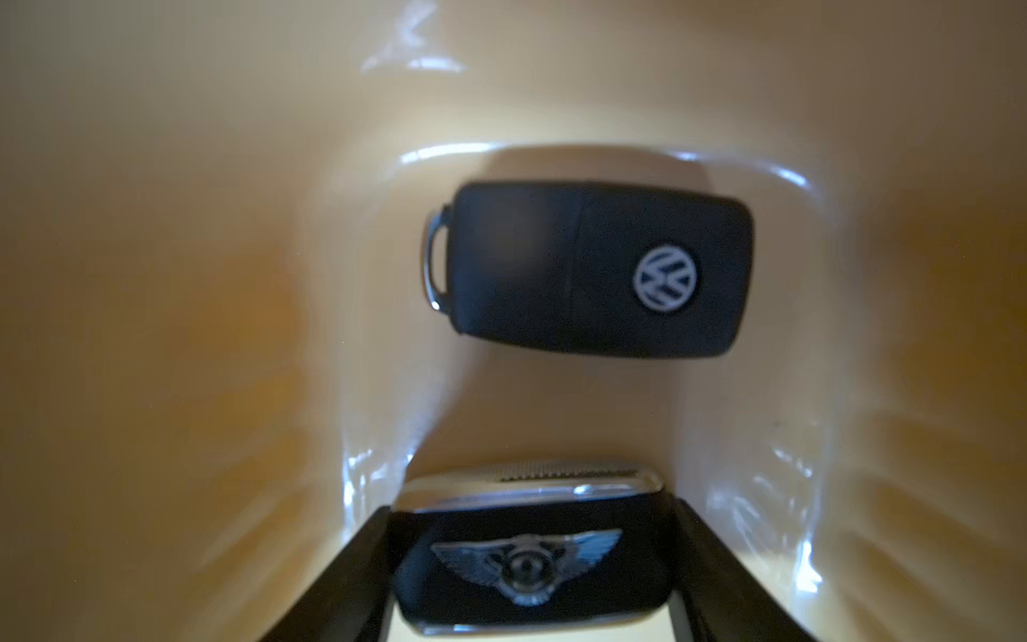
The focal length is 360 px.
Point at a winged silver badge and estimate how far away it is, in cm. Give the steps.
Location: (526, 565)
Endpoints: (526, 534), (530, 606)
Size in the image = √((530 − 526)² + (606 − 534)²) = 72 px
Actual size ≈ 1.4 cm
Depth = focal length × actual size / size in the image = 360 × 1.4 / 72 = 7.0 cm
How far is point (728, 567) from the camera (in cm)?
7.0
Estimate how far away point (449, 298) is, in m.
0.077
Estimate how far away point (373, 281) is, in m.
0.091
